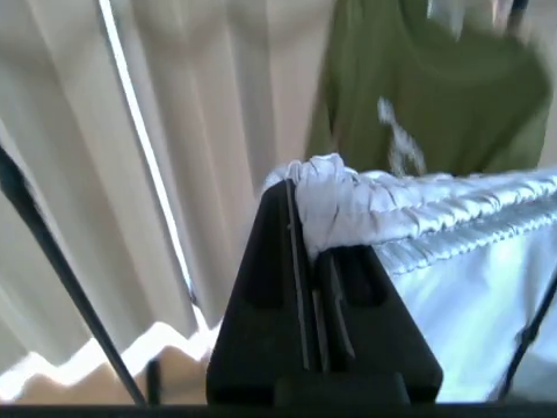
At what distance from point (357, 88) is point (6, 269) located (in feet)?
2.777

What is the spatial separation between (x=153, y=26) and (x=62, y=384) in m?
1.050

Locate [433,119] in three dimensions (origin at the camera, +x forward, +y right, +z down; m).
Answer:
(0.545, 0.220, -0.128)

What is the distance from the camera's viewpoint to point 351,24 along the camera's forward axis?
544 millimetres

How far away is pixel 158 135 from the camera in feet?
2.343

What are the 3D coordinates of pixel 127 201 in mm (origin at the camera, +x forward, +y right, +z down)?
(831, -335, -17)

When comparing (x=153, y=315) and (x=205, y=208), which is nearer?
(x=205, y=208)

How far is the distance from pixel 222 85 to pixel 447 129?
0.402 metres

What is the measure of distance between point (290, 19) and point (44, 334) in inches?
39.64

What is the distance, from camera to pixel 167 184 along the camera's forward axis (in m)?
0.799

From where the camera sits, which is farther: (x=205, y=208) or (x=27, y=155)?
(x=205, y=208)

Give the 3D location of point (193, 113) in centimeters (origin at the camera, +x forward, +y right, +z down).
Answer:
(76.1, -17.2, -19.2)

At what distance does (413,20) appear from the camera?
489mm

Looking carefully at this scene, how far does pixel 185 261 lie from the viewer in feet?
3.159

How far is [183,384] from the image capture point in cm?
109.0

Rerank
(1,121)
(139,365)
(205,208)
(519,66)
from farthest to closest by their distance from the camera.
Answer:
(139,365) > (205,208) > (1,121) > (519,66)

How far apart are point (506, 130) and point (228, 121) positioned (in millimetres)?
483

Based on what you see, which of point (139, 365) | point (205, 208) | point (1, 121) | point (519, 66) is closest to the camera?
point (519, 66)

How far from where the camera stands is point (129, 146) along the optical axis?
0.726 meters

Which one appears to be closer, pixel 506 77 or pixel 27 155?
pixel 506 77

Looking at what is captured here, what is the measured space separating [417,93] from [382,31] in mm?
98

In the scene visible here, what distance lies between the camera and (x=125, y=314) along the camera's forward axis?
107.3cm

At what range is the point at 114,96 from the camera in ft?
2.159
